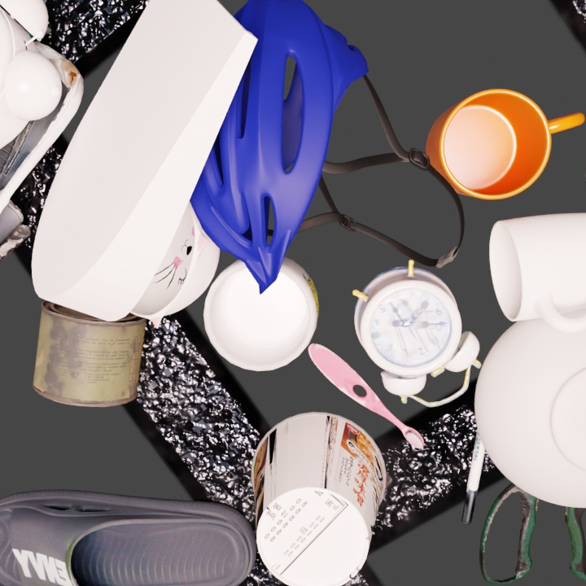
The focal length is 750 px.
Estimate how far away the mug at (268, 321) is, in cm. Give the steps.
Edge pixels: (203, 314), (318, 314)
Physical size ~ 9.7 cm
Apparent size = 318 - 203 = 115 px
Depth = focal length * physical size / apparent size = 750 * 9.7 / 115 = 63.3 cm
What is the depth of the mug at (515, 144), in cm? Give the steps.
Edge pixels: (434, 122), (584, 122)
Physical size ~ 11.5 cm
Apparent size = 584 - 434 = 150 px
Depth = focal length * physical size / apparent size = 750 * 11.5 / 150 = 57.5 cm
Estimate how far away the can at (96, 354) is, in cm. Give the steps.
Edge pixels: (36, 350), (140, 364)
Physical size ~ 9.0 cm
Apparent size = sqrt((140 - 36)**2 + (364 - 350)**2) = 105 px
Depth = focal length * physical size / apparent size = 750 * 9.0 / 105 = 64.3 cm
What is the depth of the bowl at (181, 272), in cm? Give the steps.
Edge pixels: (192, 208), (135, 315)
Physical size ~ 10.2 cm
Apparent size = sqrt((192 - 135)**2 + (315 - 208)**2) = 121 px
Depth = focal length * physical size / apparent size = 750 * 10.2 / 121 = 63.2 cm
